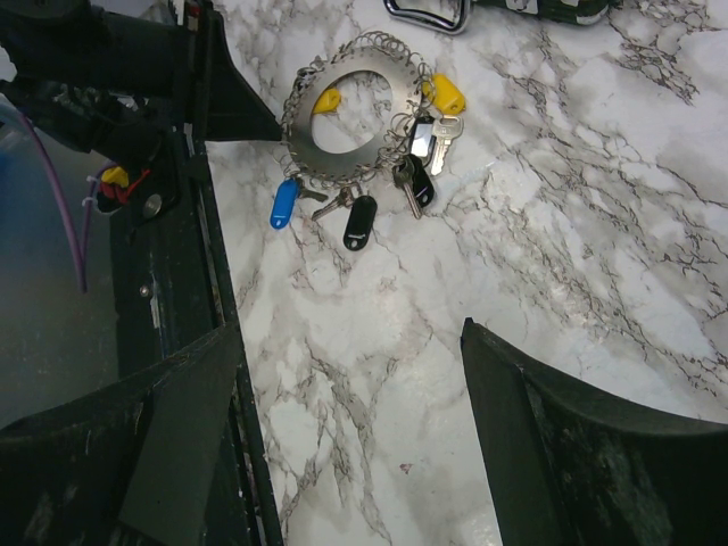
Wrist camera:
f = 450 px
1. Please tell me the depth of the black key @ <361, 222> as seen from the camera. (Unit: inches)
14.4 inches
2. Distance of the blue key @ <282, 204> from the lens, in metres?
0.413 metres
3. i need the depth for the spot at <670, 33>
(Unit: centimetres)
30.5 centimetres
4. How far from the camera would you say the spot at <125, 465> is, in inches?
3.1 inches
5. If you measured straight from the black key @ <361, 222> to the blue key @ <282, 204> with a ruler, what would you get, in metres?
0.089 metres
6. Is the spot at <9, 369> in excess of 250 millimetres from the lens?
yes
